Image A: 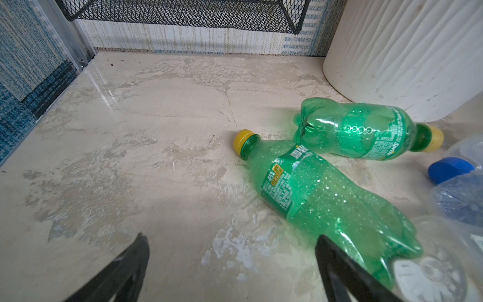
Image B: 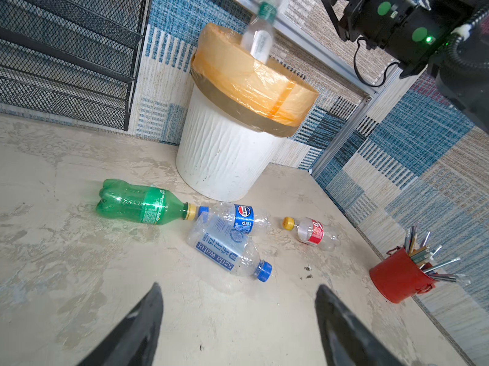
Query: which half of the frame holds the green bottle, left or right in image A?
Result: Right.
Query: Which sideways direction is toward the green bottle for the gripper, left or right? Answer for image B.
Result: Left.
